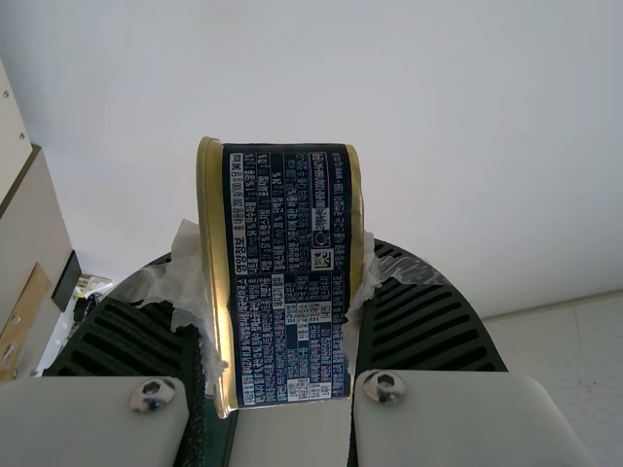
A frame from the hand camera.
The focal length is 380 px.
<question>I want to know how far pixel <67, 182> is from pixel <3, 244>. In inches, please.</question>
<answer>That's roughly 7.8 in.</answer>
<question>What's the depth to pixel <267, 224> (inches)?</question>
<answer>4.1 in or so.</answer>
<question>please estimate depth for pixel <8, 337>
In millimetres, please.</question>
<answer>998 mm, roughly.</answer>
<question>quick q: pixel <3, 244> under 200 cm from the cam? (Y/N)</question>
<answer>Y</answer>
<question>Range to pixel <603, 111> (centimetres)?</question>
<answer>I'd estimate 67.0 cm.</answer>
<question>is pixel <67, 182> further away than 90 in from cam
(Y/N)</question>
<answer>N</answer>
